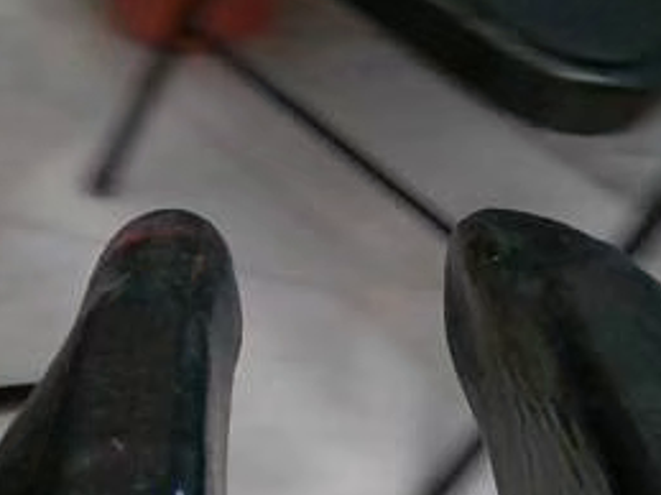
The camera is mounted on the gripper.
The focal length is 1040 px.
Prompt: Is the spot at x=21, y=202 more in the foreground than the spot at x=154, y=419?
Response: no

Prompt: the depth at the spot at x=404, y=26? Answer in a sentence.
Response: The estimated depth of the spot at x=404, y=26 from the camera is 627 millimetres.

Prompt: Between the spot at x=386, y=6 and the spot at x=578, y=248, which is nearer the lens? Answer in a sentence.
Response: Of the spot at x=578, y=248 and the spot at x=386, y=6, the camera is closer to the spot at x=578, y=248.

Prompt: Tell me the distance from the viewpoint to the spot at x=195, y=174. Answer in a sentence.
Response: In this image, the depth of the spot at x=195, y=174 is roughly 961 millimetres.

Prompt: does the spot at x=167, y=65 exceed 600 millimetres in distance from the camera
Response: yes

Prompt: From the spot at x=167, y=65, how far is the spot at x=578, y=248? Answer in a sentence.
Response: The segment joining the spot at x=167, y=65 and the spot at x=578, y=248 has a length of 808 millimetres.

